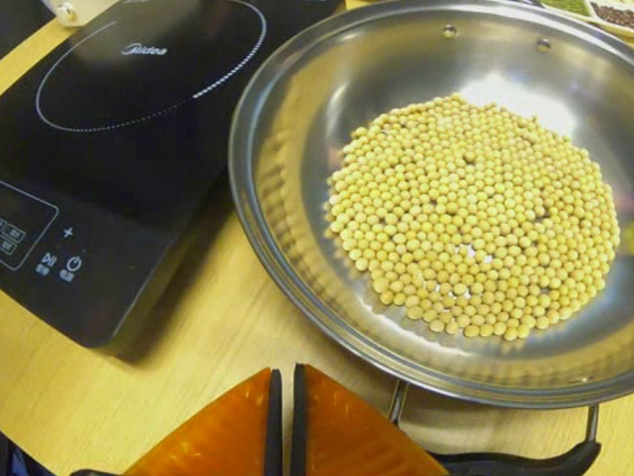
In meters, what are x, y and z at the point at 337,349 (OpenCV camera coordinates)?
(0.012, 0.067, 0.215)

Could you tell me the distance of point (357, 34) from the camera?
0.243 metres

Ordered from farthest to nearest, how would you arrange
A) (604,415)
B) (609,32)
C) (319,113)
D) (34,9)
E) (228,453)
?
(34,9) > (609,32) > (319,113) > (604,415) > (228,453)

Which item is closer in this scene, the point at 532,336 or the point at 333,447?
the point at 333,447

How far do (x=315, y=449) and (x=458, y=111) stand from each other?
0.815ft

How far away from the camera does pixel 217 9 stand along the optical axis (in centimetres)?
32.2

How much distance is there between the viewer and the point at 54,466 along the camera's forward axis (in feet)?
0.574

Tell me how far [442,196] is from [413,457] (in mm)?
170

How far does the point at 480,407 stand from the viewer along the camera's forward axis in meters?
0.186

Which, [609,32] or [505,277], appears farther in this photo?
[609,32]

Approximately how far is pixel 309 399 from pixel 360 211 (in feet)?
0.432

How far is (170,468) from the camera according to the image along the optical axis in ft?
0.272

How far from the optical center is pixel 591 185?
0.728 ft

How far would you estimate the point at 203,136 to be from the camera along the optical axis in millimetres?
232

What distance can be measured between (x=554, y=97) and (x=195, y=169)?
249mm

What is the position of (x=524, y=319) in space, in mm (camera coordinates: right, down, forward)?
(104, 48, 189)

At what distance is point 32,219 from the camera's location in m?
0.207
